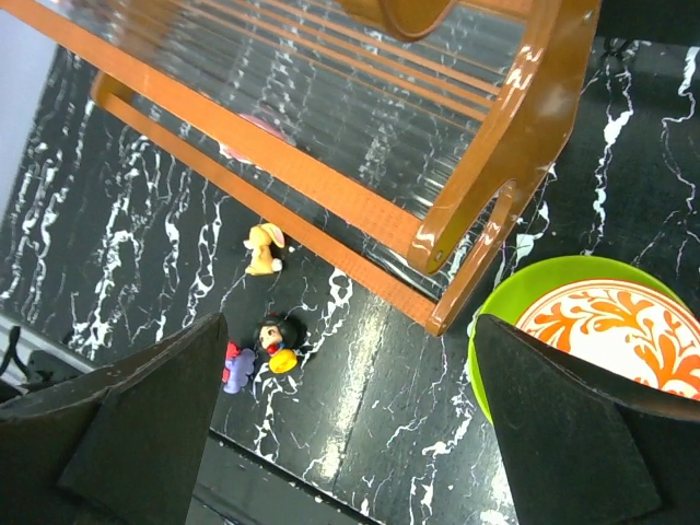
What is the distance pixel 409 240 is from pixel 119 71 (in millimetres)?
251

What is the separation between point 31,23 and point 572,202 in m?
0.463

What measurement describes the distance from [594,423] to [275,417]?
0.365m

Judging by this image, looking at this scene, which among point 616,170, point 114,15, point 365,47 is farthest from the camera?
point 365,47

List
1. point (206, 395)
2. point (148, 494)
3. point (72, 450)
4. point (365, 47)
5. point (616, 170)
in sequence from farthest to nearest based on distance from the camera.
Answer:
point (365, 47) > point (616, 170) > point (206, 395) > point (148, 494) > point (72, 450)

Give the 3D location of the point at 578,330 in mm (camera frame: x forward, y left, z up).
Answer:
(294, -155, -44)

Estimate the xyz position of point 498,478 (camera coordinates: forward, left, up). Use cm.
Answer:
(32.3, -10.9, -16.1)

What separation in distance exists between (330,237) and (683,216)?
263 millimetres

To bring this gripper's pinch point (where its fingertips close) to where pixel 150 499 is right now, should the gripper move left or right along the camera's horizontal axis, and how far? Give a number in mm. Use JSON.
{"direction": "left", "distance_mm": 43}

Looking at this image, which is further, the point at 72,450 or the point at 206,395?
the point at 206,395

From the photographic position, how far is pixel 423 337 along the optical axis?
0.357 m

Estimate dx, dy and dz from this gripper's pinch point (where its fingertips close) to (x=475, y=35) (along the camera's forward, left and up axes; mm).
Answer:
(63, -62, 135)

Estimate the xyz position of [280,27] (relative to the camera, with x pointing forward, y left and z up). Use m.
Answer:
(0.449, 0.078, 0.253)

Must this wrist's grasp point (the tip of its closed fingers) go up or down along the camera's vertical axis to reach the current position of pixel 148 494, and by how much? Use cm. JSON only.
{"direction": "down", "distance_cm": 3.0}

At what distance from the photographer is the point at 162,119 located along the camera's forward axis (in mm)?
493

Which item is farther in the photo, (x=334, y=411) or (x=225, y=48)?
(x=225, y=48)

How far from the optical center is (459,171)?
18.4 centimetres

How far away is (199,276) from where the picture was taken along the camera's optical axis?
1.493 ft

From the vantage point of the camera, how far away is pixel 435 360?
351 mm

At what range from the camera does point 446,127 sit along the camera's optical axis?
367 mm

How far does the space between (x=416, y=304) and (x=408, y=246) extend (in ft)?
0.453

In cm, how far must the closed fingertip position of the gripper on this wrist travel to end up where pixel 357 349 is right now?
23.5

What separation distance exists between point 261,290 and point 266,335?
0.191 feet

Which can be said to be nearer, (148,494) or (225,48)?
(148,494)

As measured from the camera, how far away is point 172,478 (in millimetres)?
103

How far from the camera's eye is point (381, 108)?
39.4 centimetres

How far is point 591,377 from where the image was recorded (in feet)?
0.284
